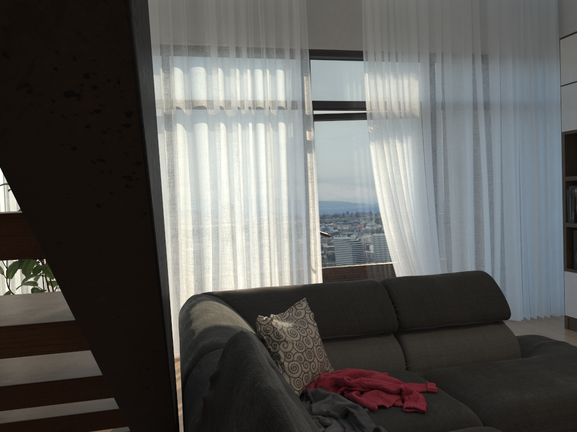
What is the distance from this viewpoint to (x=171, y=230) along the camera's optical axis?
387 cm

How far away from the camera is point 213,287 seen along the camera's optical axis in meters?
3.93

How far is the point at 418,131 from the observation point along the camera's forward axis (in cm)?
427

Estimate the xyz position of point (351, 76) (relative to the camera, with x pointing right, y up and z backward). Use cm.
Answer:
(57, 125, -448)

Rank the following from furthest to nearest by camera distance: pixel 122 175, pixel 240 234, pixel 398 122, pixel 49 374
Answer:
1. pixel 398 122
2. pixel 240 234
3. pixel 49 374
4. pixel 122 175

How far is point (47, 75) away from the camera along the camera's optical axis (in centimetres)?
29

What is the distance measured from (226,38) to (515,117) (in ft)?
8.76

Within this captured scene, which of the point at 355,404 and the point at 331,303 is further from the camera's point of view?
the point at 331,303

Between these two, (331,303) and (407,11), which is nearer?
(331,303)

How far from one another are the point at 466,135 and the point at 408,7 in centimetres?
121

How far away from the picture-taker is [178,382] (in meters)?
3.39

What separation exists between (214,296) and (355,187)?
247cm

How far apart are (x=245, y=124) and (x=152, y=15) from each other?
106 cm

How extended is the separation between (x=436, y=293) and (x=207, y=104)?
2.33m

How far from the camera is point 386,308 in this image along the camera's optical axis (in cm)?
252

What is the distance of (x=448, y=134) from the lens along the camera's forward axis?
14.4 ft

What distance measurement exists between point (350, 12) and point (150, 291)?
4.25 m

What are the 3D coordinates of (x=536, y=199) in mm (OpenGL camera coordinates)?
(2265, 152, -4569)

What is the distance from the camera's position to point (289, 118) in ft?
13.3

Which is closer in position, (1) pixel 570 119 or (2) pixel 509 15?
(1) pixel 570 119

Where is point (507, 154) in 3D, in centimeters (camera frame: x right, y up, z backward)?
(198, 55, -451)

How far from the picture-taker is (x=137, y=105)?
1.05 feet

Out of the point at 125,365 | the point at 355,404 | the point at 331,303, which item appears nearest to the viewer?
the point at 125,365
